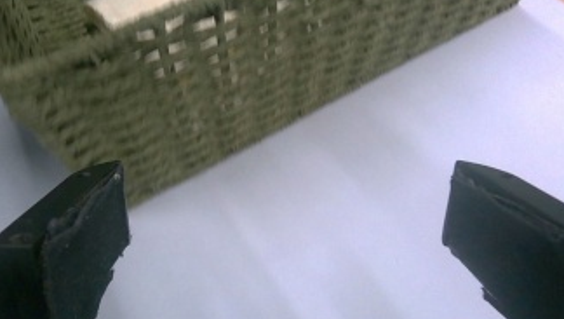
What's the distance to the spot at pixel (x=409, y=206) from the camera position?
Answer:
about 23.5 centimeters
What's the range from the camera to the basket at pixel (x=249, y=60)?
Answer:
about 18.6 centimeters
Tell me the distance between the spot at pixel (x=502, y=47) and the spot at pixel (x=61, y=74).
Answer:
about 31.8 centimeters
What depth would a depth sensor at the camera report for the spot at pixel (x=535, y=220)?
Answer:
about 7.0 centimeters
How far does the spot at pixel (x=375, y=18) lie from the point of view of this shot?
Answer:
about 22.6 centimeters
